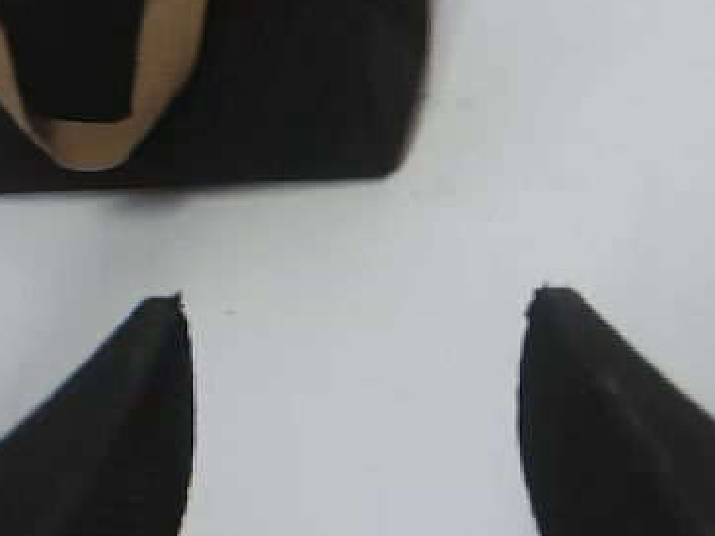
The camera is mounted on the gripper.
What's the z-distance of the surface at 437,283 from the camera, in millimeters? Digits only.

412

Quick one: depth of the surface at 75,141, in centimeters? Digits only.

42.3

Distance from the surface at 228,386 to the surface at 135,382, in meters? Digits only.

0.317

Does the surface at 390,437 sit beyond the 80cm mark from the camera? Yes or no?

No.

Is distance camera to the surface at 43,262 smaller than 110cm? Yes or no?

Yes.

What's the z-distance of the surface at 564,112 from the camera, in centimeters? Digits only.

44.1

